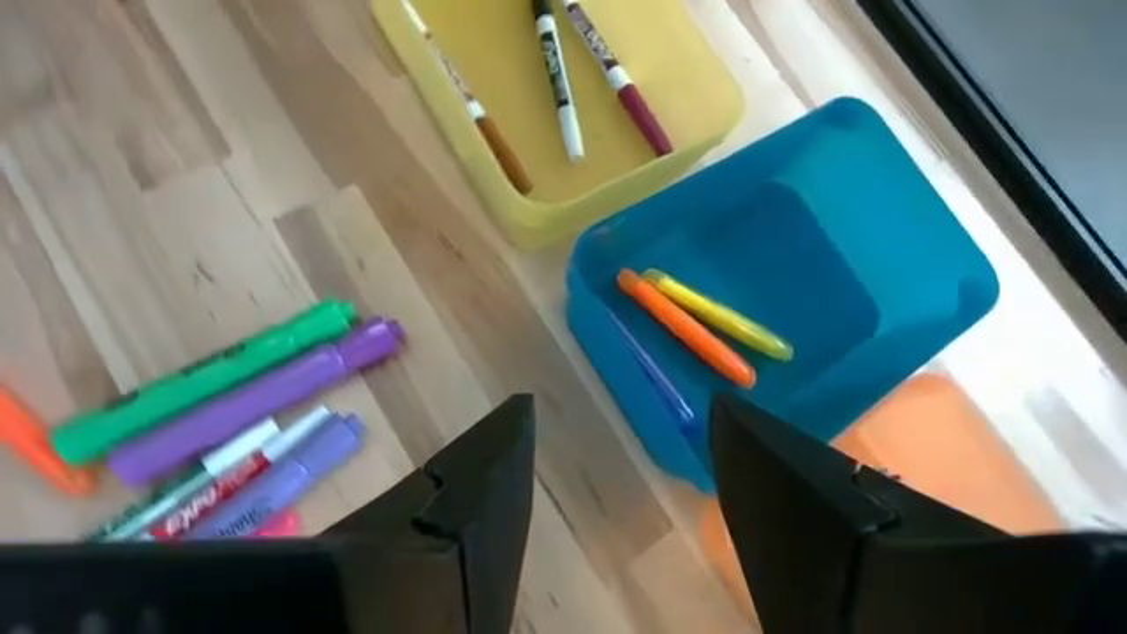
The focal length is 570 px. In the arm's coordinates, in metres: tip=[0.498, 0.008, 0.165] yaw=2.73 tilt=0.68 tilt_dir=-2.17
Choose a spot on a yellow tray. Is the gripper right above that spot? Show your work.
Yellow tray: pixel (608, 155)
Spot straight below the gripper: (547, 462)
Offset right in the picture ≈ 0.032 m
Offset up in the picture ≈ 0.168 m
Picture right, in the arm's axes = (cos(yaw), sin(yaw)) = (cos(2.73), sin(2.73)) = (-0.916, 0.400)
Picture up, in the arm's axes = (-sin(yaw), cos(yaw)) = (-0.400, -0.916)
Move = offset right × picture right + offset up × picture up = 0.032 × (-0.916, 0.400) + 0.168 × (-0.400, -0.916) = (-0.097, -0.141) m
New position = tip + move = (0.498, 0.008) + (-0.097, -0.141) = (0.401, -0.133) m
Length of the move = √((-0.097)² + (-0.141)²) = 0.171 m
Lined up (within 0.02 m)? 0.171 ≥ 0.02, so no
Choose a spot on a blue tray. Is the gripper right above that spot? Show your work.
Blue tray: pixel (828, 247)
Spot straight below the gripper: (547, 462)
Offset right in the picture ≈ 0.166 m
Offset up in the picture ≈ 0.125 m
Picture right, in the arm's axes = (cos(yaw), sin(yaw)) = (cos(2.73), sin(2.73)) = (-0.916, 0.400)
Picture up, in the arm's axes = (-sin(yaw), cos(yaw)) = (-0.400, -0.916)
Move = offset right × picture right + offset up × picture up = 0.166 × (-0.916, 0.400) + 0.125 × (-0.400, -0.916) = (-0.202, -0.048) m
New position = tip + move = (0.498, 0.008) + (-0.202, -0.048) = (0.296, -0.040) m
Length of the move = √((-0.202)² + (-0.048)²) = 0.208 m
Lined up (within 0.02 m)? 0.208 ≥ 0.02, so no
